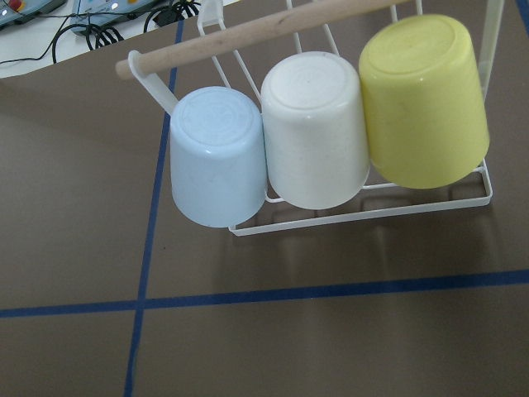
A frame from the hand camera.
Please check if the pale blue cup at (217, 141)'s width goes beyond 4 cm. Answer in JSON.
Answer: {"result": true}
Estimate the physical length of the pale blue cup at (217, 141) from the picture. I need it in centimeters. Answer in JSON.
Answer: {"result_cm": 9.9}
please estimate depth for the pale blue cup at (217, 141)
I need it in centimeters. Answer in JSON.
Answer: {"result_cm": 22.6}
